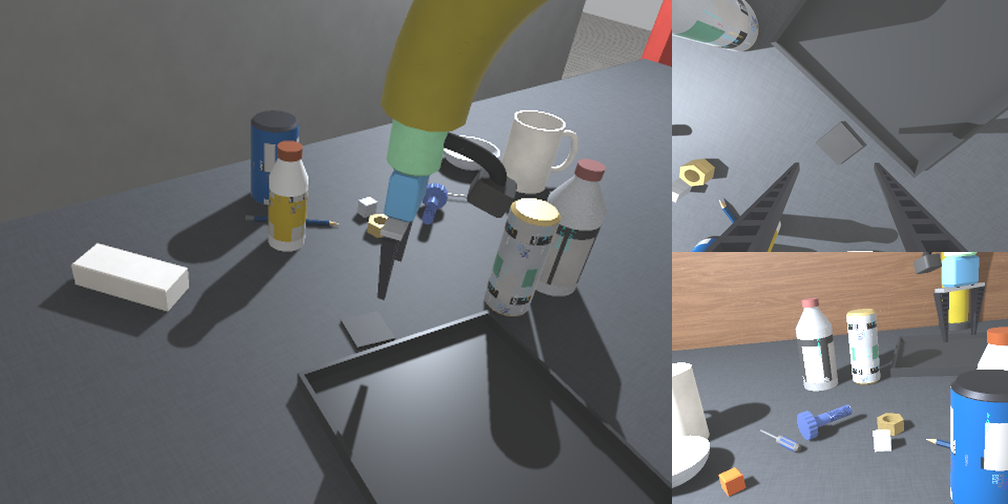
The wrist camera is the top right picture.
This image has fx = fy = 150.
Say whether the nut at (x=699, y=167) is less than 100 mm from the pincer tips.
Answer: no
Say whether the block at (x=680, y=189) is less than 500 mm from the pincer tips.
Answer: yes
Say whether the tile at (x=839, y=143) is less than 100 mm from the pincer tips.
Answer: yes
